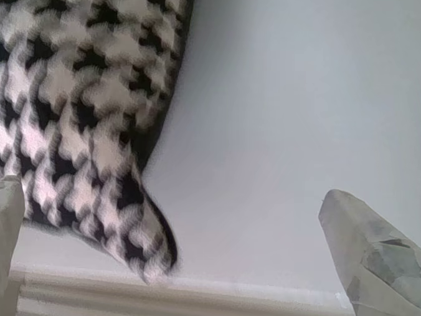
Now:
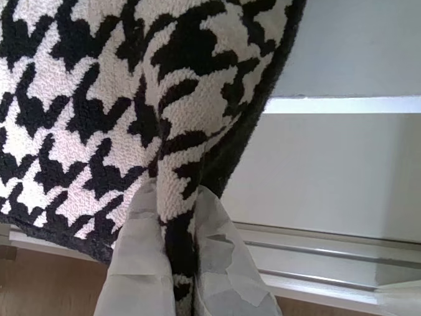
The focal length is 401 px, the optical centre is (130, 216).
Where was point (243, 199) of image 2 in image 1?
[260, 285]
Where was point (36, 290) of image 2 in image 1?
out of view
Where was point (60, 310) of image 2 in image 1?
out of view
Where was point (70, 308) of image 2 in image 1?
out of view
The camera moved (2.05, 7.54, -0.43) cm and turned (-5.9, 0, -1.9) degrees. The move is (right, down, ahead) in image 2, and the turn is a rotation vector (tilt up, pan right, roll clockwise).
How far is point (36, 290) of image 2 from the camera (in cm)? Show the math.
Match in image 1: out of view, so can't triangulate
Depth: about 87.8 cm
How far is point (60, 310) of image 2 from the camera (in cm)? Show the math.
Match in image 1: out of view, so can't triangulate
Depth: about 84.1 cm
